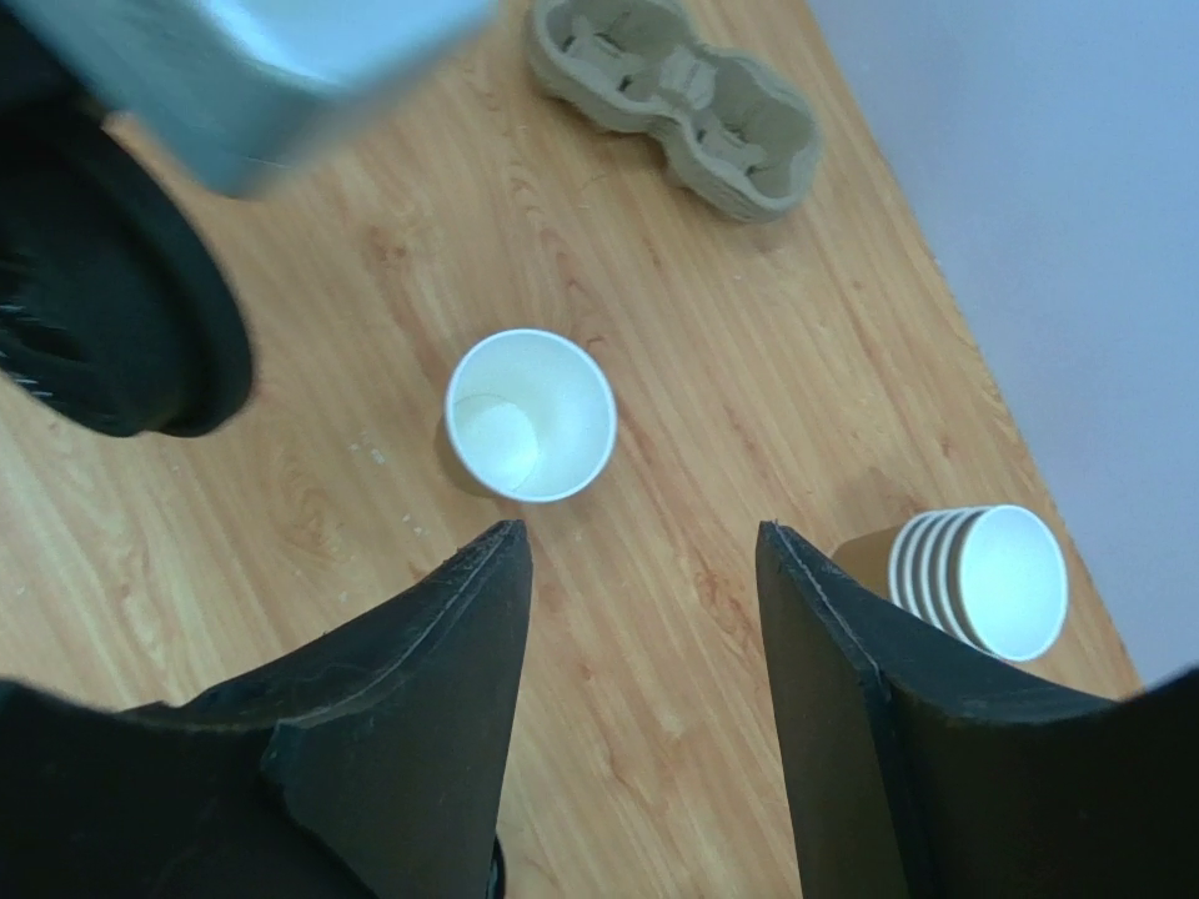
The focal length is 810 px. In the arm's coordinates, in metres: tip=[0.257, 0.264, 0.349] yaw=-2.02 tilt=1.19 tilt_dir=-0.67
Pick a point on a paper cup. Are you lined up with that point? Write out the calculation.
Paper cup: pixel (533, 420)
Where the gripper would land if lowered straight down: (366, 618)
Offset right in the picture: about 0.083 m
Offset up in the picture: about 0.116 m
Picture right, in the arm's axes = (cos(yaw), sin(yaw)) = (cos(-2.02), sin(-2.02)) = (-0.434, -0.901)
Picture up, in the arm's axes = (-sin(yaw), cos(yaw)) = (0.901, -0.434)
Move = offset right * picture right + offset up * picture up = 0.083 * (-0.434, -0.901) + 0.116 * (0.901, -0.434) = (0.068, -0.125) m
Goal = tip + move = (0.257, 0.264) + (0.068, -0.125) = (0.325, 0.139) m
Length of the move = sqrt(0.068^2 + (-0.125)^2) = 0.142 m
Lined up (within 0.02 m)? 0.142 >= 0.02, so no
